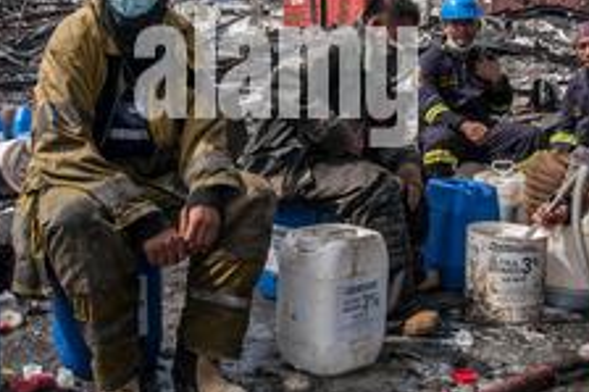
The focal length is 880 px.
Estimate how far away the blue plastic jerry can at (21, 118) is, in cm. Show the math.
Edges: (22, 103), (20, 138)
Real span: about 24.0 cm
Span in pixels = sqrt((22 - 20)^2 + (138 - 103)^2) = 35 px
Depth = focal length * real span / span in pixels = 880 * 24.0 / 35 = 603.4 cm
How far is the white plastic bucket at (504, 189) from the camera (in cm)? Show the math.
Edges: (503, 160), (503, 221)
Real span: about 32.3 cm
Span in pixels = 221 - 160 = 61 px
Depth = focal length * real span / span in pixels = 880 * 32.3 / 61 = 466.0 cm
